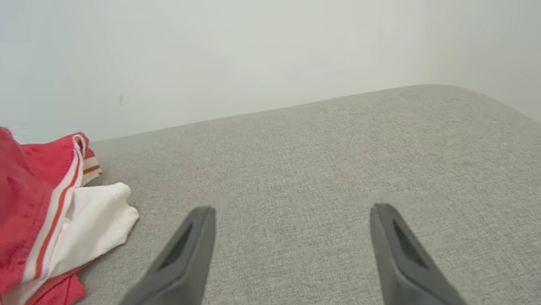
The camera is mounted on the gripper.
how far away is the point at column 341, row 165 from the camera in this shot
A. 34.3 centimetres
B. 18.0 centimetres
A
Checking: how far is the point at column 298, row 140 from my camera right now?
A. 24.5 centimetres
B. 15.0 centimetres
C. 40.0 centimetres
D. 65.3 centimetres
C
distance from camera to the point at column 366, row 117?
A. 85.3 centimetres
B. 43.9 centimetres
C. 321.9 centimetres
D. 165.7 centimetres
B
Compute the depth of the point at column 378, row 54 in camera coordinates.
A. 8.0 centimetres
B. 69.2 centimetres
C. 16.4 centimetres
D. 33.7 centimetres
B
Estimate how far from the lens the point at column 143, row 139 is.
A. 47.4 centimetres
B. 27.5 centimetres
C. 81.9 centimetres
A
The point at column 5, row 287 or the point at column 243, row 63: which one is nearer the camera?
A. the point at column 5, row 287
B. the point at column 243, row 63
A
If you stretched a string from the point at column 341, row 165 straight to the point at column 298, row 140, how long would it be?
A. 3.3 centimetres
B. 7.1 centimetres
B
